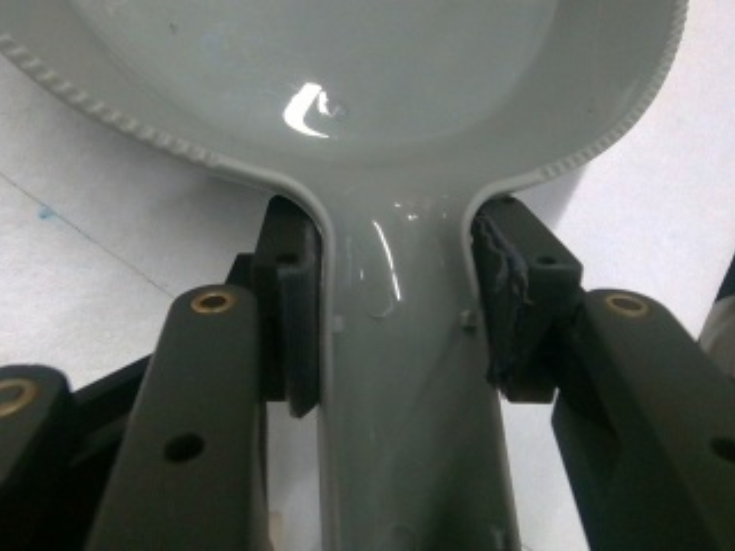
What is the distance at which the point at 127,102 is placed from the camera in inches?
3.47

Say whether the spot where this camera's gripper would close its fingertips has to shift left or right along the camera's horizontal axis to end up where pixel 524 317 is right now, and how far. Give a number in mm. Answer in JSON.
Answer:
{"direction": "right", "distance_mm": 22}

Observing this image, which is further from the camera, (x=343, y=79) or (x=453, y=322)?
(x=343, y=79)

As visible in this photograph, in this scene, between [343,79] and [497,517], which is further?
[343,79]

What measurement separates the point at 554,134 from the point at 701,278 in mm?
77

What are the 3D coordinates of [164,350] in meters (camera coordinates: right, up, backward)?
(-0.028, -0.010, -0.067)

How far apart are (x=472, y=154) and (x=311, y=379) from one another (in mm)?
66

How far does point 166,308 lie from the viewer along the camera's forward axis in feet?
0.360

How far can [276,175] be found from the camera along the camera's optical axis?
92mm

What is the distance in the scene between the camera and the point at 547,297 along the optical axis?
0.079 meters

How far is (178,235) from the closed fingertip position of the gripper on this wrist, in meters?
0.047

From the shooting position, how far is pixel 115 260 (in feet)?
0.356

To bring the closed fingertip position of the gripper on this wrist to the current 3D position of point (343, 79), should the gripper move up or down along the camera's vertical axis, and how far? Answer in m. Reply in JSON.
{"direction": "up", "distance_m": 0.043}

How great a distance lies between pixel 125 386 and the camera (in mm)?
71

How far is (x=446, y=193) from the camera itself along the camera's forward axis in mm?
103

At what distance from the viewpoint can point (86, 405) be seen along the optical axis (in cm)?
6.7

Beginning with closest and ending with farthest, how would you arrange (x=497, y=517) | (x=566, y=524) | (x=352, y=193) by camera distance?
(x=497, y=517) → (x=352, y=193) → (x=566, y=524)

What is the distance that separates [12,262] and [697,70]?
206 millimetres

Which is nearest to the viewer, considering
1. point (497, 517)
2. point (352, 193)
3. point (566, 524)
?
point (497, 517)

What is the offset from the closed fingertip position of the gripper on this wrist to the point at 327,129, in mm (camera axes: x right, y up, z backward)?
(-12, 30, -9)

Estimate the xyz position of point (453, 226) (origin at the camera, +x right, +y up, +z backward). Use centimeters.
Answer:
(1.7, 1.0, -9.9)

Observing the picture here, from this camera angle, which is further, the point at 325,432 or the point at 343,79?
the point at 343,79

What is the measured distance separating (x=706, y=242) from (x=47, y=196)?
181mm

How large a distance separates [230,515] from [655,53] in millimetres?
127

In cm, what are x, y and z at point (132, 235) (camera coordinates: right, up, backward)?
(-5.3, 0.9, -11.0)

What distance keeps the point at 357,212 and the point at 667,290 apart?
10.3 cm

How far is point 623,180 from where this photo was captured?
150 millimetres
